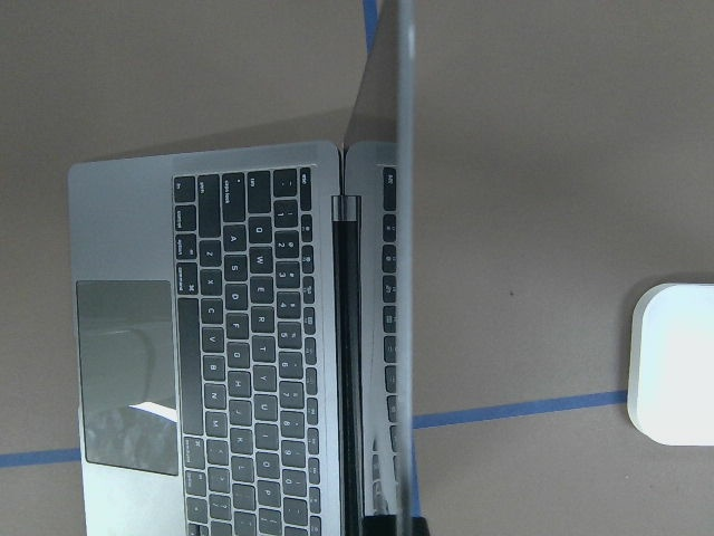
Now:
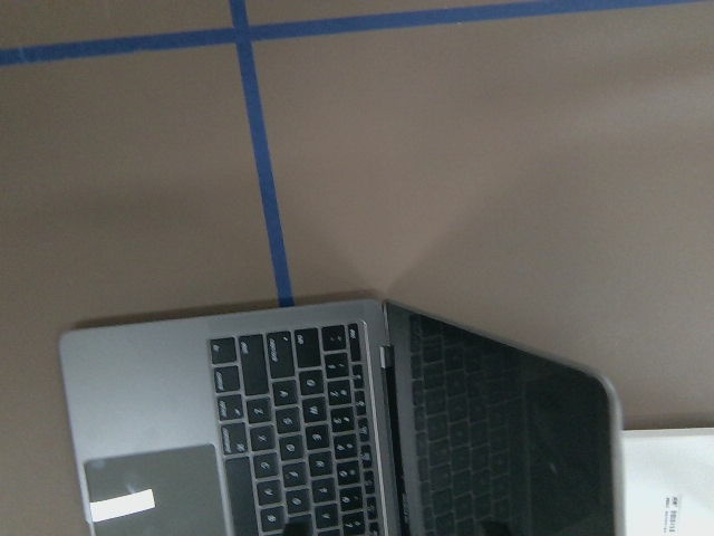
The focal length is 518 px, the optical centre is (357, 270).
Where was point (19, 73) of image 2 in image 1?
out of view
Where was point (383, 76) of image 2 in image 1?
out of view
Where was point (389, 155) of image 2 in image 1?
out of view
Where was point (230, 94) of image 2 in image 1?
out of view
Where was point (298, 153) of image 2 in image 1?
out of view
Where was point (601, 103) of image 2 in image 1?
out of view
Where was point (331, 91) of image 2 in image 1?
out of view
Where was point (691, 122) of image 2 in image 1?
out of view
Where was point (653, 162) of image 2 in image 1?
out of view
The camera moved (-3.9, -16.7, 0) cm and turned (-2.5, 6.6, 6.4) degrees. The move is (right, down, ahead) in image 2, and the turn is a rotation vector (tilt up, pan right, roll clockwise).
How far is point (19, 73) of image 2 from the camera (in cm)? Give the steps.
Match in image 1: out of view, so can't triangulate
Depth ≈ 32.9 cm
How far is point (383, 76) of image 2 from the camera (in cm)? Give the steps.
Match in image 1: out of view, so can't triangulate
Depth ≈ 35.9 cm
